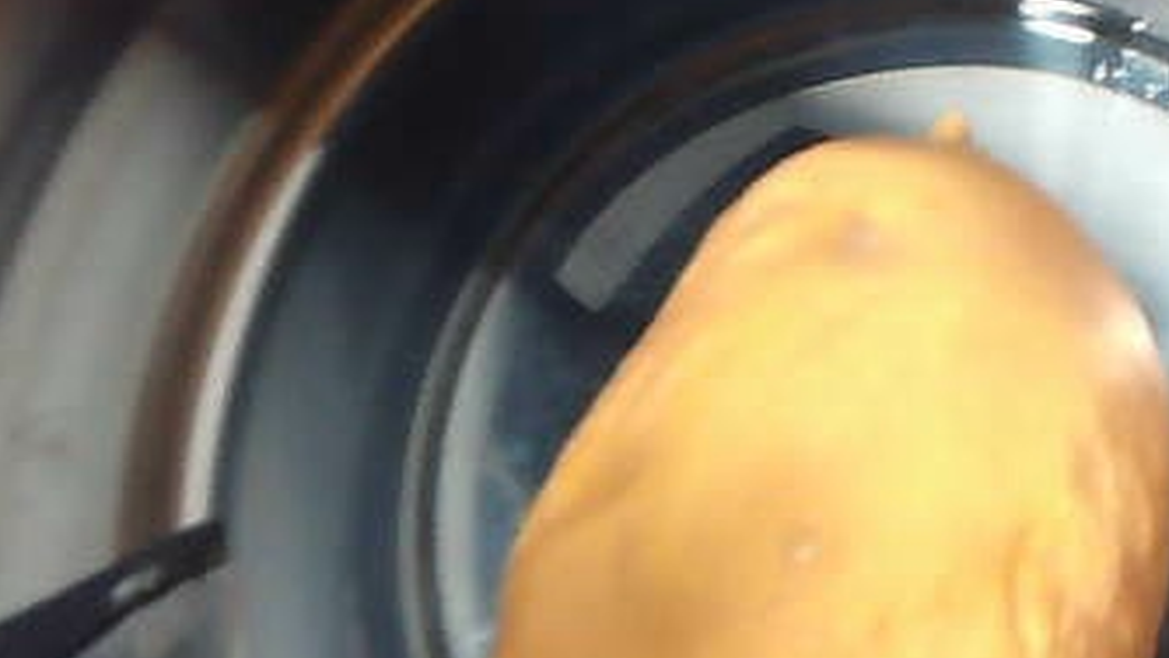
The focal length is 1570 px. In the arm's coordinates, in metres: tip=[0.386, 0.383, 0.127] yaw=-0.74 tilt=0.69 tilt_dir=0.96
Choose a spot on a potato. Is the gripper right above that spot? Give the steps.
Potato: at (838, 582)
Spot straight below the gripper: (794, 567)
Error right in the picture ≈ 0.003 m
Error up in the picture ≈ -0.001 m
Picture right, in the arm's axes = (cos(yaw), sin(yaw)) = (cos(-0.74), sin(-0.74)) = (0.738, -0.674)
Picture up, in the arm's axes = (-sin(yaw), cos(yaw)) = (0.674, 0.738)
Move = error right · picture right + error up · picture up = 0.003 · (0.738, -0.674) + (-0.001) · (0.674, 0.738) = (0.002, -0.003) m
New position = tip + move = (0.386, 0.383) + (0.002, -0.003) = (0.388, 0.380) m
Distance to move = √(0.002² + (-0.003)²) = 0.004 m
Lined up (within 0.02 m)? 0.004 < 0.02, so yes
